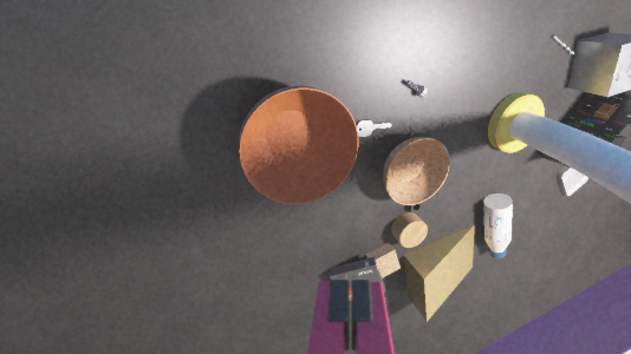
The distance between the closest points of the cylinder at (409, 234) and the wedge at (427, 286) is 37 millimeters.
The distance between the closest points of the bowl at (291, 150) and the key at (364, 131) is 35 millimeters.
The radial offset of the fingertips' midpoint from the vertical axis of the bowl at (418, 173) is 238 millimeters.
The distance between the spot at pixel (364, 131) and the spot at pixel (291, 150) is 99 millimeters.
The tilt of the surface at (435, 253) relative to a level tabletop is 90 degrees.
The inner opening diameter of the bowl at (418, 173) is 96 millimeters.
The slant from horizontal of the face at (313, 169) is 43 degrees.
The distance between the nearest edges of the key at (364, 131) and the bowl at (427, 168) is 25 millimeters.
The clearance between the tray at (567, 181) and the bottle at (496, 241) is 130 millimeters.
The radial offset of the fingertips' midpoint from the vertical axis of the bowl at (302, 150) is 65 millimeters.
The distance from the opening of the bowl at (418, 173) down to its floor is 34 millimeters.
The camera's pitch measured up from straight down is 30 degrees.
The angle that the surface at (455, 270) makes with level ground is 24 degrees.
